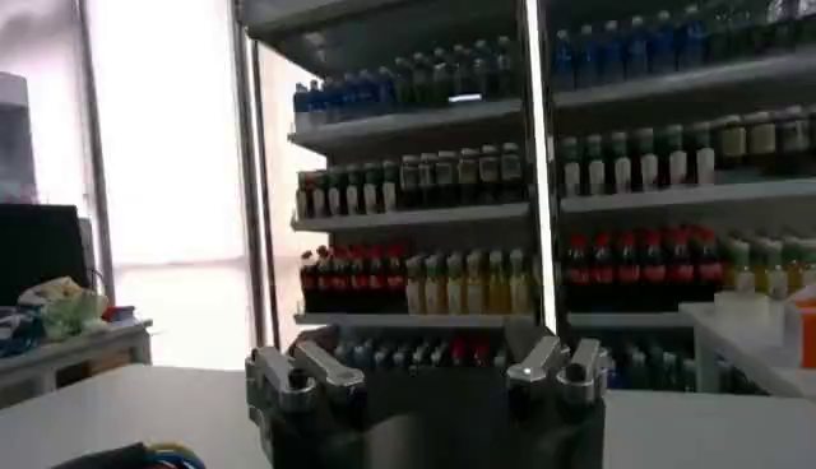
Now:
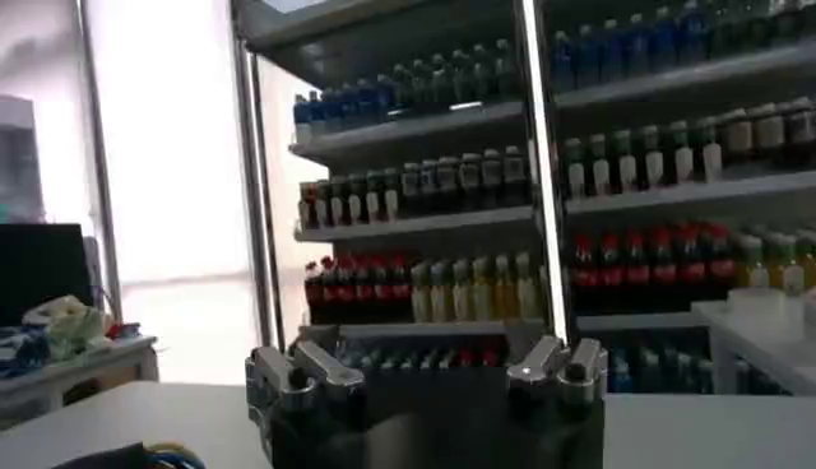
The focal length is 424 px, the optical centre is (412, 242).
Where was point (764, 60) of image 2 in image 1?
[760, 68]
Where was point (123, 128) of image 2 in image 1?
[119, 109]
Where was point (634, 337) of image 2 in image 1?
[621, 334]
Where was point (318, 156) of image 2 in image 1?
[317, 145]
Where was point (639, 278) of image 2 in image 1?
[630, 278]
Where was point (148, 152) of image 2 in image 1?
[145, 134]
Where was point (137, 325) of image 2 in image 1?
[132, 308]
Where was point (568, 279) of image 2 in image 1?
[560, 276]
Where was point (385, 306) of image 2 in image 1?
[380, 296]
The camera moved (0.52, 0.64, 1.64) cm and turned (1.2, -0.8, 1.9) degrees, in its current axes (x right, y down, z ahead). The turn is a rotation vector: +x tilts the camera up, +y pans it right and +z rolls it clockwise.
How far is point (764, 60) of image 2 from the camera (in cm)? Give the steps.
Same point in image 1: (760, 68)
Lens distortion: small
With the camera's turn undone = (760, 68) rotated by (-1.2, 0.8, -1.9) degrees = (761, 65)
Shift in y = 65 - 60 = 5 px, too small to triangulate
Depth ≈ 112.3 cm
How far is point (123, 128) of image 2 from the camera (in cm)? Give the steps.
Same point in image 1: (119, 109)
Lens distortion: small
With the camera's turn undone = (119, 109) rotated by (-1.2, 0.8, -1.9) degrees = (125, 129)
Shift in x = 125 - 123 = 2 px, too small to triangulate
Depth ≈ 274.9 cm
